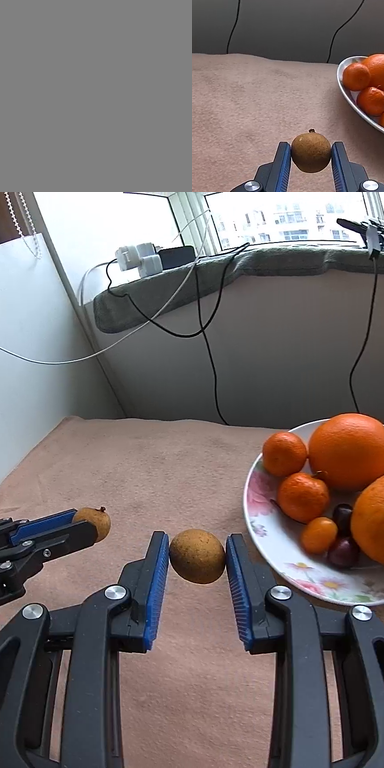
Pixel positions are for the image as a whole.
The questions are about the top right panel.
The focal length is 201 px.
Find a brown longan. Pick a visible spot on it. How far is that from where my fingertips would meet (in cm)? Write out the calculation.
Where the fingertips would meet: pixel (311, 148), depth ~ 13.1 cm
Brown longan: pixel (310, 152), depth ~ 11.5 cm
Ahead = object depth - fingertip depth = 11.5 - 13.1 = -1.6 cm
Right of the fingertips ~ 0.0 cm
Down from the fingertips ~ -0.2 cm
Total distance = sqrt(ahead**2 + right**2 + down**2) = sqrt((-1.6)**2 + 0.0**2 + (-0.2)**2) = 1.6 cm
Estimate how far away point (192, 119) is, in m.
0.181
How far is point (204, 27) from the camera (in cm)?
34.9
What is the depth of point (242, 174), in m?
0.161
